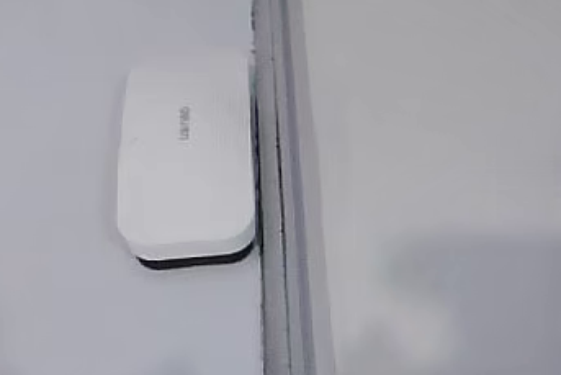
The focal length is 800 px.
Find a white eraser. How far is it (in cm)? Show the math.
Pixel: (187, 143)
Edge pixels: (120, 162), (253, 157)
Size in pixels = sqrt((253 - 120)^2 + (162 - 157)^2) = 133 px
Real size: about 6.3 cm
Depth = focal length * real size / size in pixels = 800 * 6.3 / 133 = 37.9 cm
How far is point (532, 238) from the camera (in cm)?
39.6
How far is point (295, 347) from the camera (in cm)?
34.8
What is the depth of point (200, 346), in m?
0.352
